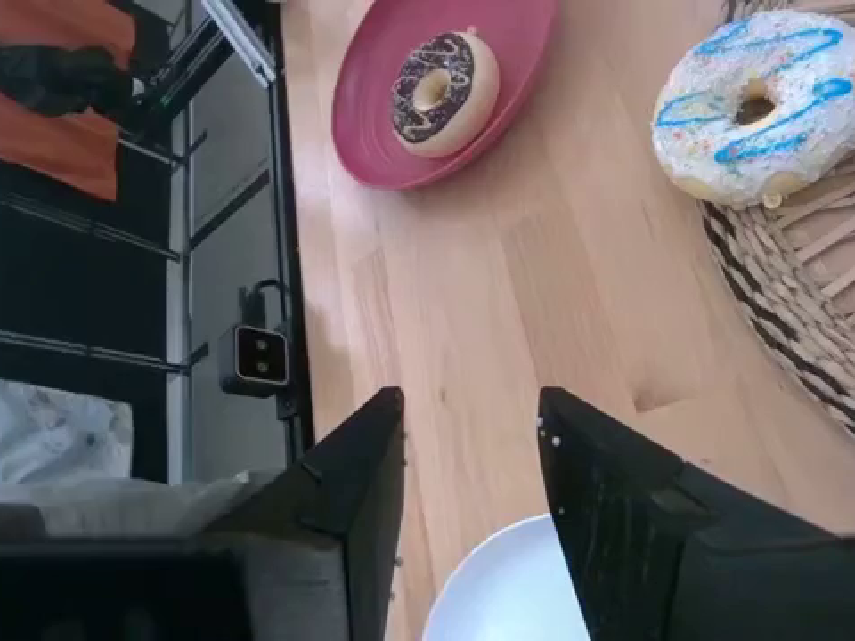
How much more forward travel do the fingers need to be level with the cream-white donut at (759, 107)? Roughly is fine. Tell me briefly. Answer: About 17 centimetres, forward only.
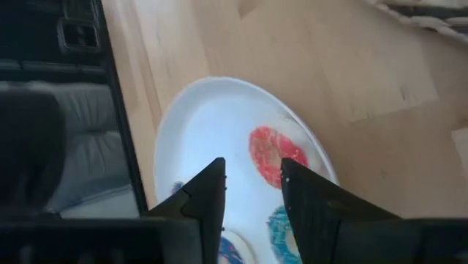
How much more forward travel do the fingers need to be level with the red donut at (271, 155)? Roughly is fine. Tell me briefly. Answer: About 4 centimetres, forward only.
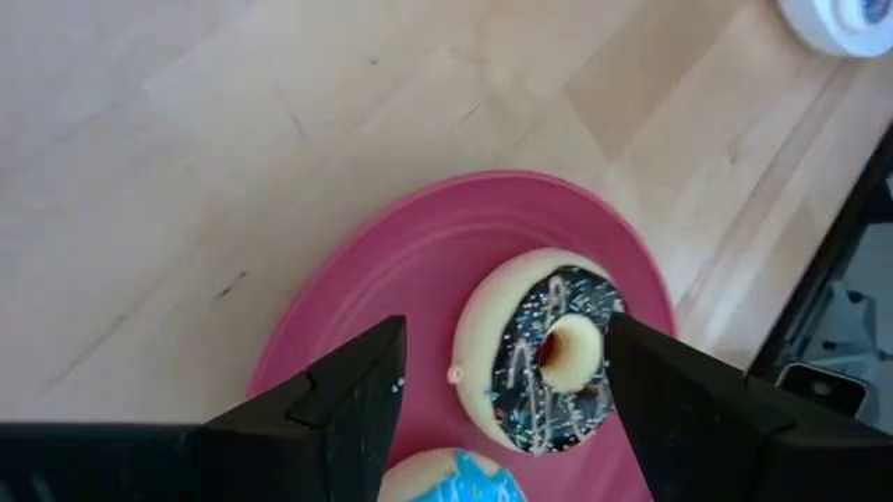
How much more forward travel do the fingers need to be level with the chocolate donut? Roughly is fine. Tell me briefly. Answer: About 6 centimetres, forward only.
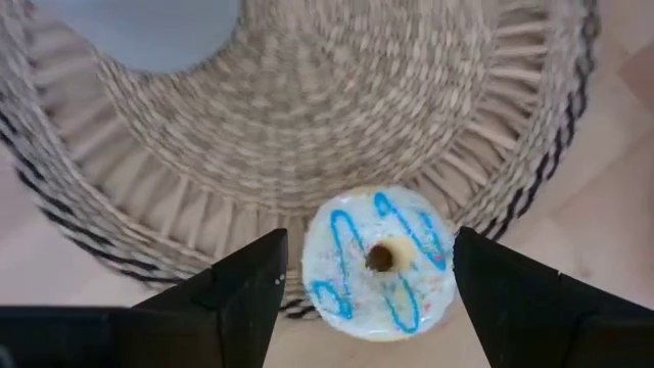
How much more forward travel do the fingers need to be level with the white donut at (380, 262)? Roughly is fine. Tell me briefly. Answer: About 5 centimetres, forward only.
